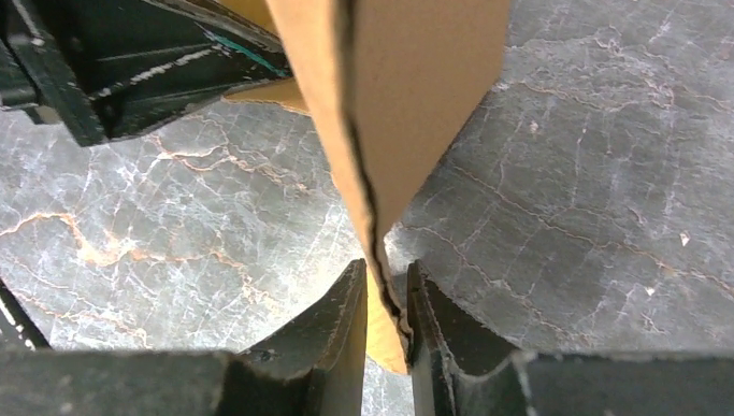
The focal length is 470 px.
the spot at (x=219, y=330) camera depth (millimetres) = 215
camera depth of the spot at (x=656, y=400) (millimetres) = 30
straight-line distance the spot at (x=709, y=8) to the spot at (x=656, y=400) (millimetres) = 225
